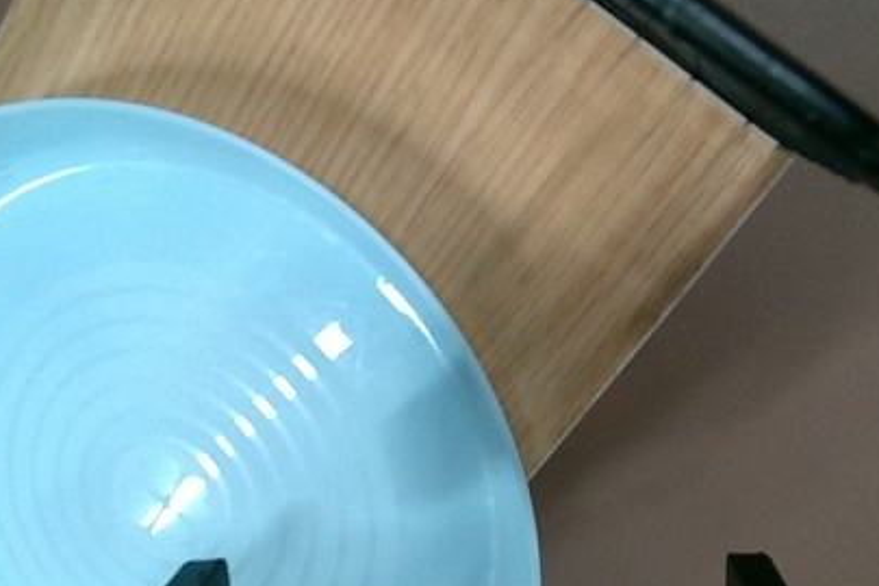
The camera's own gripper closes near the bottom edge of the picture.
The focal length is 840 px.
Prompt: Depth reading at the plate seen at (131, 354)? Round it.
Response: Roughly 7 inches

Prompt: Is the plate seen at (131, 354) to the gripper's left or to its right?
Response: Left

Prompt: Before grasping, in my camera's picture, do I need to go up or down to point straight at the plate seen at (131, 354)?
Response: Up

